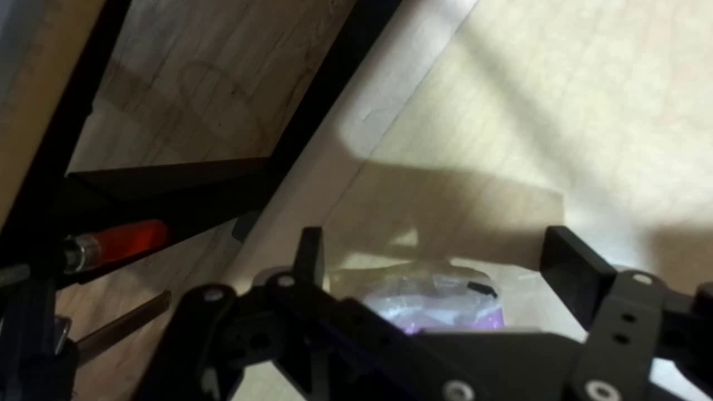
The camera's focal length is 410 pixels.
Query: please estimate depth for the orange-handled clamp at (x=131, y=240)
Measure in cm. Digits only.
Result: 26.4
Query: Next: the spot at pixel (x=24, y=162) or the spot at pixel (x=192, y=143), which is closer to the camera?
Result: spot at pixel (x=24, y=162)
Query: I'd like to know the distance between the spot at pixel (x=24, y=162) and the orange-handled clamp at (x=131, y=240). Measure in cm. Digits only.
Result: 12.9
Query: How far away does the spot at pixel (x=592, y=128) sit from the point where this was shot? Measure in cm. Digits only.
Result: 15.2
Query: Quick one: depth of the spot at pixel (x=536, y=372)? Measure in cm. Digits only.
Result: 8.4
